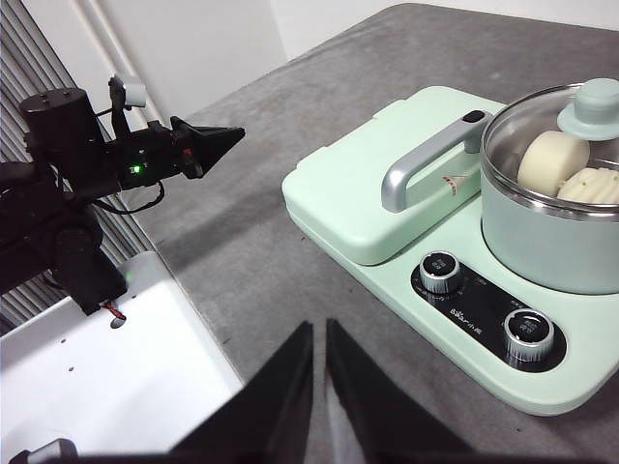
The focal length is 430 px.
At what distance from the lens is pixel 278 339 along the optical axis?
0.448 metres

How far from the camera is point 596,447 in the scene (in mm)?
312

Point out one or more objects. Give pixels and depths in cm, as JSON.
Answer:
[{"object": "steamer", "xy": [556, 227], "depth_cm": 30.7}, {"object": "plain bun", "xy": [551, 159], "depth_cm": 35.4}, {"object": "pleated bun", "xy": [592, 187], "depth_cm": 32.4}]

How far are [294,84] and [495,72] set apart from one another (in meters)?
0.369

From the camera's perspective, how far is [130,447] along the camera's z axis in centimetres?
40.7

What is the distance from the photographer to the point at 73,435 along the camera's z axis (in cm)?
43.1

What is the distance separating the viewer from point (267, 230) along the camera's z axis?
57.3 cm

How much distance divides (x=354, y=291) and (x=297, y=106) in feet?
1.460

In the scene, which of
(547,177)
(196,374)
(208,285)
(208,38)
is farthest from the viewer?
(208,38)

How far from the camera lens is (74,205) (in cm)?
45.3

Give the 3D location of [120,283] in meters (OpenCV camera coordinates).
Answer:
(-0.250, 0.067, 0.556)

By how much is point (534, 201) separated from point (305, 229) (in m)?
0.246

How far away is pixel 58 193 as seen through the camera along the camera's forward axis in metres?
0.437

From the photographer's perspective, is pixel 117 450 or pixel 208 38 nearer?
pixel 117 450

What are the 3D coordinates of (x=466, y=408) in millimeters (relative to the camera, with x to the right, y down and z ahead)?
(121, 144, 354)

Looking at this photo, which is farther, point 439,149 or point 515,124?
point 439,149

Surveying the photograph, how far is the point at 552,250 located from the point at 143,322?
0.432m

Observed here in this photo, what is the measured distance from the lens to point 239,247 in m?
0.563
